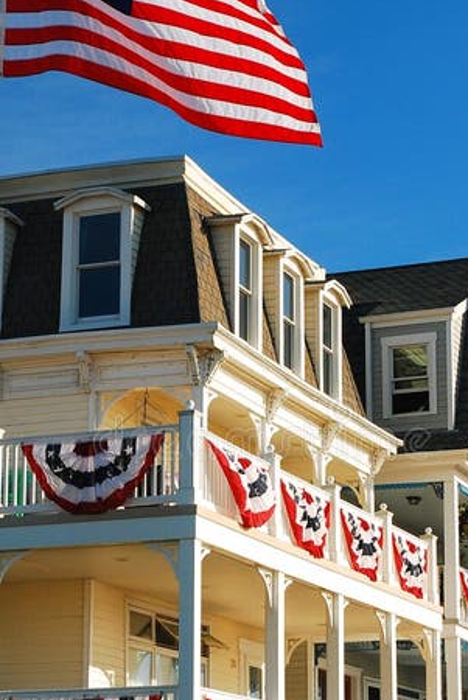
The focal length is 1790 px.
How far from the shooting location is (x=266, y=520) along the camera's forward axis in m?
24.2

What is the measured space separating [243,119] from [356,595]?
433 inches

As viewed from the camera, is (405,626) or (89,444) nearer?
(89,444)

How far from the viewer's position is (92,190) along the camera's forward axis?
26.7 metres

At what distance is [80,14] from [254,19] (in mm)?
2245

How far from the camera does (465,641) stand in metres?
32.5

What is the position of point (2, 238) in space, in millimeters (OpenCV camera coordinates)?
(-3488, -1670, 27094)

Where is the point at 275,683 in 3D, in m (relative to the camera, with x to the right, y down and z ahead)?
(0.57, 4.52, 24.04)

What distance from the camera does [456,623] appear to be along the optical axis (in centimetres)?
3206

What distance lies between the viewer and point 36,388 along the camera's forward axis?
86.1 ft

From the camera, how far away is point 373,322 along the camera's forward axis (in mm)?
34228

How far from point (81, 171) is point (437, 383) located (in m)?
9.43

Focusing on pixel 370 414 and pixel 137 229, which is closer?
pixel 137 229

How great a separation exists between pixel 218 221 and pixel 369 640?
1026 centimetres

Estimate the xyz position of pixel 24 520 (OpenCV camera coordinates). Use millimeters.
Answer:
(-2661, 2159, 22640)

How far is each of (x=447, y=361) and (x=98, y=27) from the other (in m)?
16.9

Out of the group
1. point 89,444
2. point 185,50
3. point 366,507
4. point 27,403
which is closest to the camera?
point 185,50

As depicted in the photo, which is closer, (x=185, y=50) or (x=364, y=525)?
(x=185, y=50)

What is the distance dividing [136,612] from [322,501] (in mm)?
3251

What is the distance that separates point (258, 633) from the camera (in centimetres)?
3101

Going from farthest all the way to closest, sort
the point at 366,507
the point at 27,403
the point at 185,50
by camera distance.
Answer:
1. the point at 366,507
2. the point at 27,403
3. the point at 185,50

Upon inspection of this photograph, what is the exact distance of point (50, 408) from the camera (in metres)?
26.1

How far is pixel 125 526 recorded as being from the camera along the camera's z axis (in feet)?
72.8
